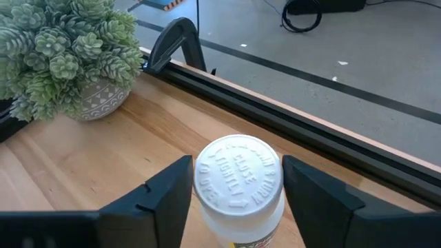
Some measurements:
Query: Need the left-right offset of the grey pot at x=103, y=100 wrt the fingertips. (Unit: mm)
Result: left by 139 millimeters
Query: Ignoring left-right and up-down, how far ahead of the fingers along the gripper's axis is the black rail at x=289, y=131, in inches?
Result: ~4.1 inches
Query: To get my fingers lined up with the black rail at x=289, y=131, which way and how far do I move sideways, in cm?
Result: right by 5.7 centimeters
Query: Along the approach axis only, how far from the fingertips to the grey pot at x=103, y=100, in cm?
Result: ~14.4 centimeters
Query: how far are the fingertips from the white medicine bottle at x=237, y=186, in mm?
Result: ~15 millimeters
